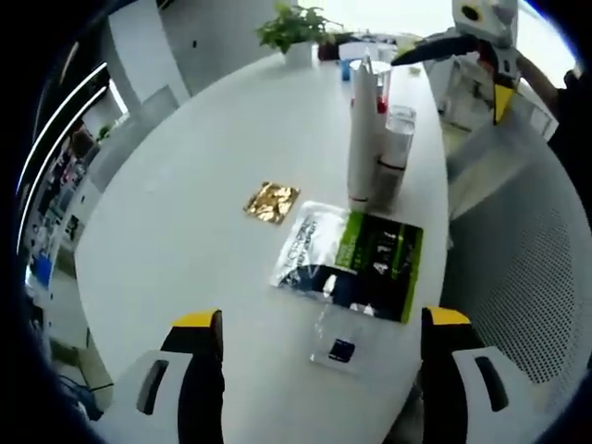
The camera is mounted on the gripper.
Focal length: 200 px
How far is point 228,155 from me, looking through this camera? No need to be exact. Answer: 0.35 m.
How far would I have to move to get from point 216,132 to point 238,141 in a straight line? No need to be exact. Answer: 0.12 m.
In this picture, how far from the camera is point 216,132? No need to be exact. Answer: 0.42 m.
